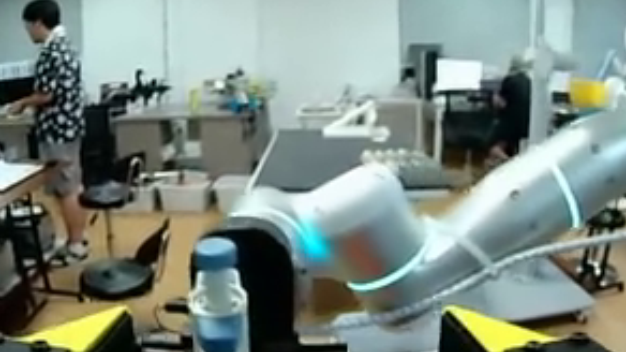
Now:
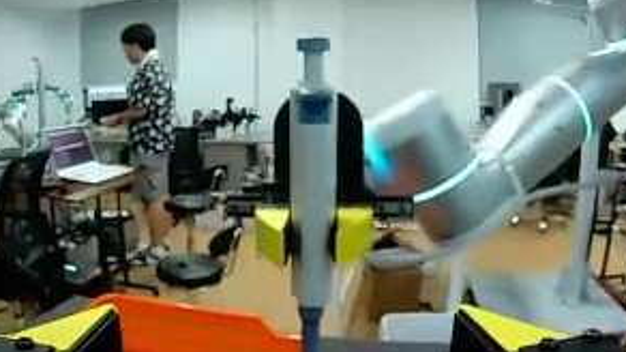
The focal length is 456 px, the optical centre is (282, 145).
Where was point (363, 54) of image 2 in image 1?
[277, 19]
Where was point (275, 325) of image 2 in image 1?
hidden
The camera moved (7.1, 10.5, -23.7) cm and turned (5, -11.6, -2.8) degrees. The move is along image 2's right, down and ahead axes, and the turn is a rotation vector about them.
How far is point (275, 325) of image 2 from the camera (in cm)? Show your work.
Same point in image 1: hidden, so can't triangulate
Estimated depth ≈ 220.5 cm
